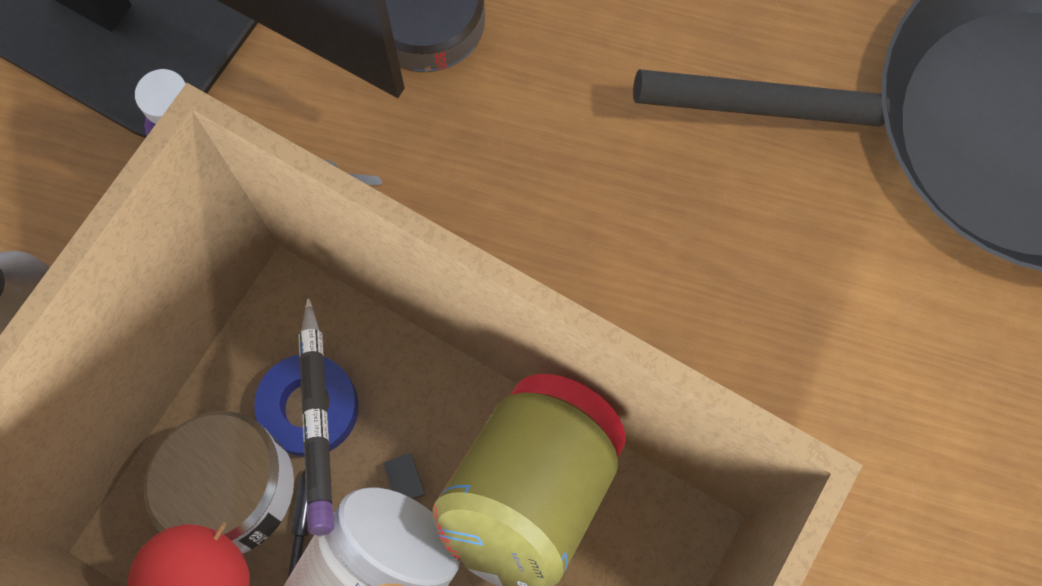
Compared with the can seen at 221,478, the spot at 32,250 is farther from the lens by 4 inches.
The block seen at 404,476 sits 29 inches from the camera.
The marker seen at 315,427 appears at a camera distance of 25 inches.
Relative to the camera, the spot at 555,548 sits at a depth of 23 inches.
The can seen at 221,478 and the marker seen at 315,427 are 4 inches apart.
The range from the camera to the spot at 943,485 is 29 inches.
